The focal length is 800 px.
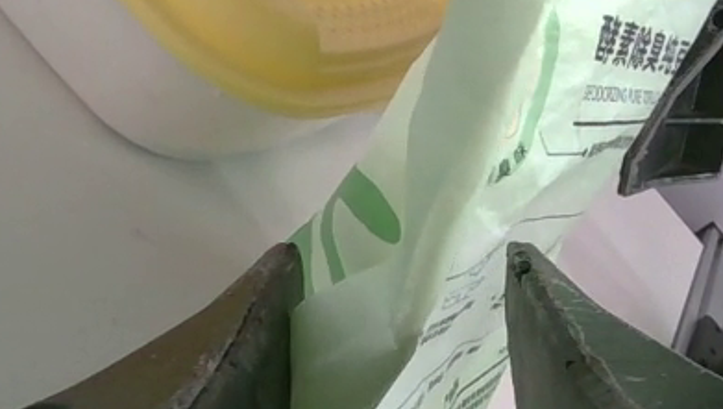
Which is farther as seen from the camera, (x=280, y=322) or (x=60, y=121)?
(x=60, y=121)

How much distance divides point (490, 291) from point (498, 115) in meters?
0.044

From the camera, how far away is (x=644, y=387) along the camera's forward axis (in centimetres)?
8.0

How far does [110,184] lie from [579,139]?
241 millimetres

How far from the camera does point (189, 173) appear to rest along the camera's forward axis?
382 mm

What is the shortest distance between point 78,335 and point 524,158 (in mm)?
211

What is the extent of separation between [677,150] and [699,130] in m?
0.013

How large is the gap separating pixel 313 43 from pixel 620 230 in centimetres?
43.1

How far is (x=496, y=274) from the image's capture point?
0.500 ft

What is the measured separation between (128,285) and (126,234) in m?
0.025

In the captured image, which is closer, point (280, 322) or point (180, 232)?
point (280, 322)

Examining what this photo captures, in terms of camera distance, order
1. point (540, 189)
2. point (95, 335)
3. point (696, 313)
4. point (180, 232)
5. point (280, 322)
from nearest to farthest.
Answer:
point (280, 322)
point (540, 189)
point (95, 335)
point (180, 232)
point (696, 313)

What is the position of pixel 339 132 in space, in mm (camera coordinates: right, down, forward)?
(-13, -44, 485)

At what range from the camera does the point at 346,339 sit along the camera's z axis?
133 mm

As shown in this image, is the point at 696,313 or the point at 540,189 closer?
the point at 540,189

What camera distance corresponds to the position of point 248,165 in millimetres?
413

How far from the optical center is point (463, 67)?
12.6 centimetres

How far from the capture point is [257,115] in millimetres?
332

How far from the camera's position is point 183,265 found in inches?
13.65

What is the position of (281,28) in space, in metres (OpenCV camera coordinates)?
(-0.031, -0.070, 0.315)

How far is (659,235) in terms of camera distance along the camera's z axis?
0.727 metres

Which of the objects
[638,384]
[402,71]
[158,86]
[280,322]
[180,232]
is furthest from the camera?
[402,71]

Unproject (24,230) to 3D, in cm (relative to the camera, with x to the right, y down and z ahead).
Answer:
(-12.6, 0.9, 30.7)
